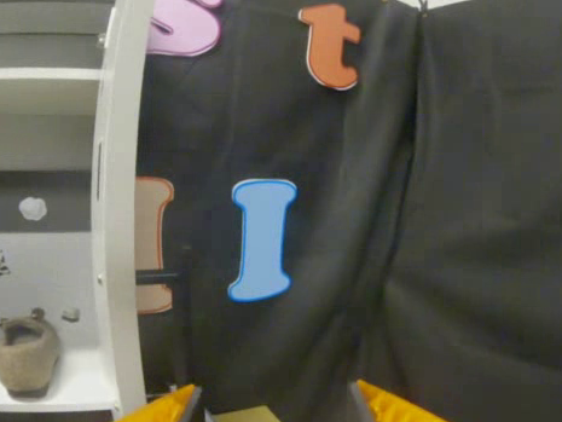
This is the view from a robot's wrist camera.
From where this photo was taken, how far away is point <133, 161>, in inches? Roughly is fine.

7

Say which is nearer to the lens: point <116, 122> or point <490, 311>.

point <116, 122>

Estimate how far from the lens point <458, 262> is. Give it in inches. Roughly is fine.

34

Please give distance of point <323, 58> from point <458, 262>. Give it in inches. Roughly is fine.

25

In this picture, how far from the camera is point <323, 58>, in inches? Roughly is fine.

34

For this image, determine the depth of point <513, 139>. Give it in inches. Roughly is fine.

31

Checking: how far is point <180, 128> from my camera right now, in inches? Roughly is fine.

29

